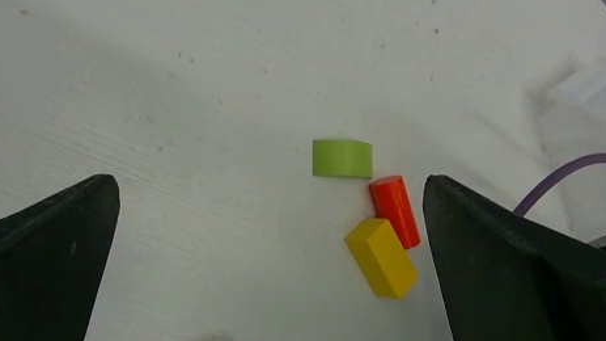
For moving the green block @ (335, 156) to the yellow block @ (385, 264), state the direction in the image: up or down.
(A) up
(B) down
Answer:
(B)
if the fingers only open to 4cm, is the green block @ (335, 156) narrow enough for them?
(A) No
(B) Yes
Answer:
(B)
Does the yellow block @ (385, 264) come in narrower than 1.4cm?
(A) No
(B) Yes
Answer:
(A)
